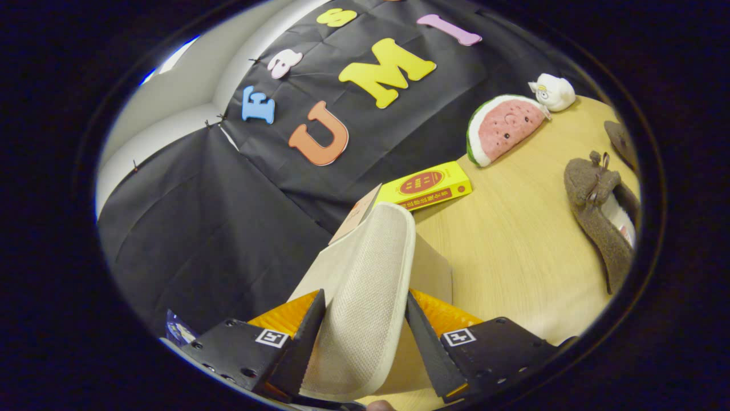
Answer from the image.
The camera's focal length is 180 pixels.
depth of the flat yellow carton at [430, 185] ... 46.7 cm
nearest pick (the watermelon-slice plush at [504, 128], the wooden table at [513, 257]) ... the wooden table
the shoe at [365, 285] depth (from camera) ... 12.9 cm
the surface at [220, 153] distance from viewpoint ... 81.8 cm
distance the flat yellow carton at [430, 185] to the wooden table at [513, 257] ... 31.2 cm
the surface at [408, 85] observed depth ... 59.3 cm
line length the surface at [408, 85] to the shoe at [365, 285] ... 82.2 cm
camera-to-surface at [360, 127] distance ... 75.9 cm
